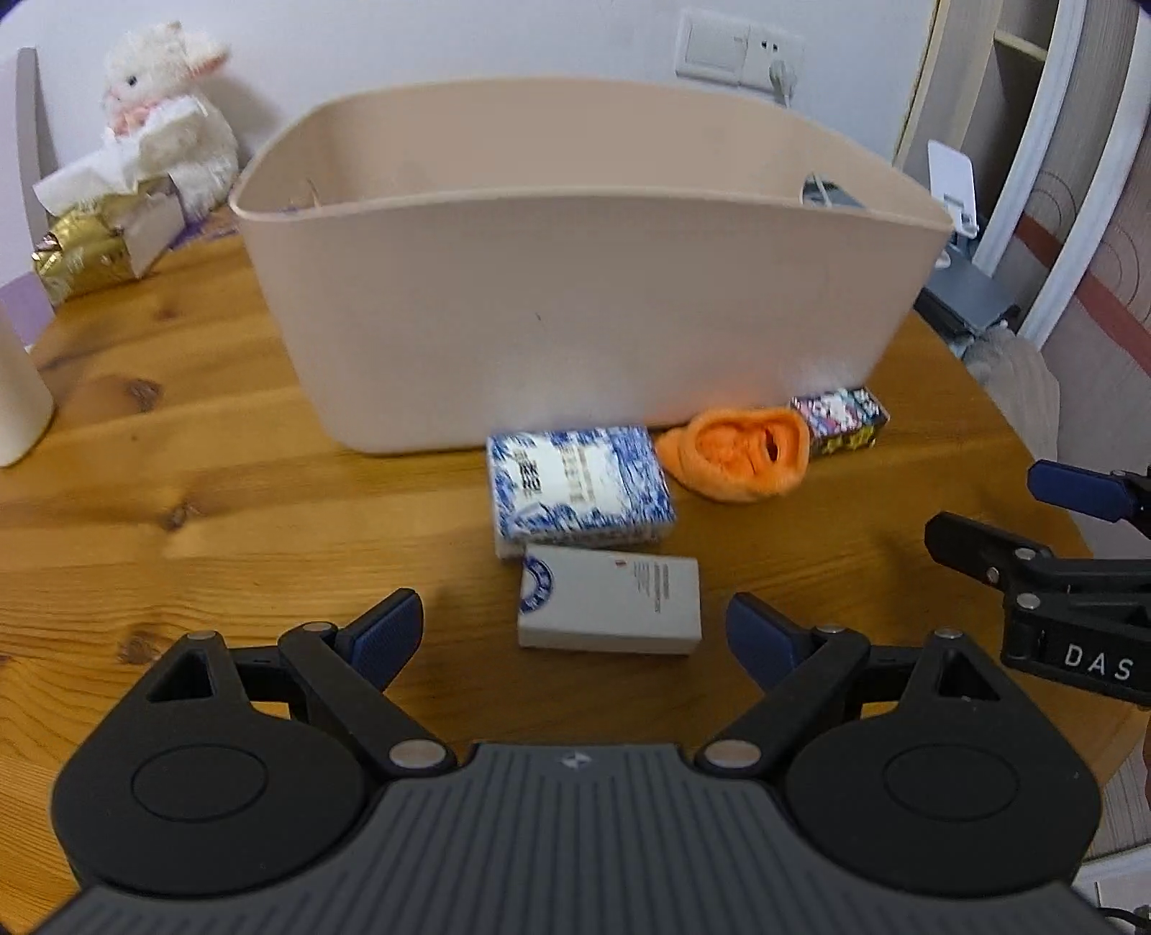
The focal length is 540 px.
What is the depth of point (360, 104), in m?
0.234
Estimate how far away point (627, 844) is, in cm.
4.5
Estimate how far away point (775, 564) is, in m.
0.200
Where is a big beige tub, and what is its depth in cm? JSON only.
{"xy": [473, 261], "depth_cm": 14.2}
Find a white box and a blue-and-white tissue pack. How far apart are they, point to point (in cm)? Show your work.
White box: at (601, 602), depth ≈ 17.1 cm
Blue-and-white tissue pack: at (589, 488), depth ≈ 19.0 cm
Difference across the image ≈ 3.6 cm
Depth difference = 19.0 - 17.1 = 1.9 cm
Total distance = √(difference across the image² + depth difference²) = √(3.6² + 1.9²) = 4.1 cm
